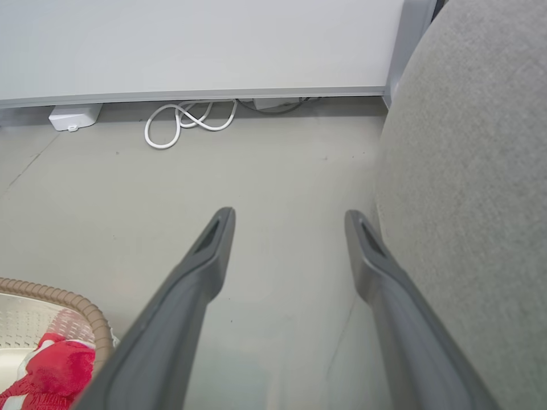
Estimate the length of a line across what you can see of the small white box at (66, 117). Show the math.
True size: about 10.2 cm
Endpoints: (49, 119), (97, 116)
Apparent size = sqrt((97 - 49)^2 + (119 - 116)^2) = 48 px
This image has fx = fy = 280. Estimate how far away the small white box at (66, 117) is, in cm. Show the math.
Depth = focal length * true size / apparent size = 280 * 10.2 / 48 = 59.5 cm
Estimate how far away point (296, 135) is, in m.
0.593
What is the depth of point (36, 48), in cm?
49.9
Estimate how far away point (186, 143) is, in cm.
58.5
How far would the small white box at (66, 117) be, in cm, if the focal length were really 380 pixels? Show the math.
Depth = focal length * true size / apparent size = 380 * 10.2 / 48 = 80.7 cm
